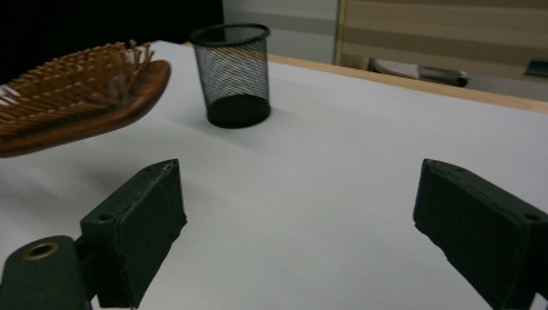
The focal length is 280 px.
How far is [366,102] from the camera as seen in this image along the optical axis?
37.1 centimetres

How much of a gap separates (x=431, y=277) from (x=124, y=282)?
18.0 centimetres

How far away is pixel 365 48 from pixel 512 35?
1.891 feet

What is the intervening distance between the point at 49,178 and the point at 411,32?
1.43m

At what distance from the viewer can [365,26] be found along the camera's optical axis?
4.448 ft

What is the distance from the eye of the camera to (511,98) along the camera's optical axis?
416 mm

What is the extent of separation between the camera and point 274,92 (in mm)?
410

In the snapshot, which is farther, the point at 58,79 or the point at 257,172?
the point at 257,172

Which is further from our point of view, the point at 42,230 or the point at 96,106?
the point at 42,230

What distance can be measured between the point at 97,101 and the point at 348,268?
7.60 inches

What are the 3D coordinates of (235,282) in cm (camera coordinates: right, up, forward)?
(-2.4, -8.1, 17.6)

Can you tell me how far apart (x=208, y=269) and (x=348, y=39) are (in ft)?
4.87

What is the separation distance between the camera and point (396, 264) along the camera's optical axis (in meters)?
0.18

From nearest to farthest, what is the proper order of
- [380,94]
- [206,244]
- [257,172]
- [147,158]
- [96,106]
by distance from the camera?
[96,106]
[206,244]
[257,172]
[147,158]
[380,94]

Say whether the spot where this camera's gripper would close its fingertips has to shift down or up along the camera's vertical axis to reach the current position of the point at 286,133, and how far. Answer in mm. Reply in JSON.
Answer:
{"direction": "up", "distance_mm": 30}

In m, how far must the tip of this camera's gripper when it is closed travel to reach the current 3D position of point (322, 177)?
0.15

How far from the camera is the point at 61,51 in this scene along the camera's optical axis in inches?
47.10

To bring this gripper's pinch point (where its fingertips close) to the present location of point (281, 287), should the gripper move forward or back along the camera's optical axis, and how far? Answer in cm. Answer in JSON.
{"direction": "forward", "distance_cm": 6.1}

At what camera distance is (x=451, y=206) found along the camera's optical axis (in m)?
0.08

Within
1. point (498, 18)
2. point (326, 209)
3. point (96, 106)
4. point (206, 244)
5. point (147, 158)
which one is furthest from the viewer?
point (498, 18)

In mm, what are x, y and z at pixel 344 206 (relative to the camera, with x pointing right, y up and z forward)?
(57, -41, 226)

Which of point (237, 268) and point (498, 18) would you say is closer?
point (237, 268)

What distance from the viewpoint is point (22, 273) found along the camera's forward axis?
53 mm

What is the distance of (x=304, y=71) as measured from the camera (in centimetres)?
47.4

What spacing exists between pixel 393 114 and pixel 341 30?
1244 mm

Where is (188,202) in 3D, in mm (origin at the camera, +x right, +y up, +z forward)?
(-72, -40, 236)

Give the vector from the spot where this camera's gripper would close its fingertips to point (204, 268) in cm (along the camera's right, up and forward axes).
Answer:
(-5.4, -6.9, 7.3)
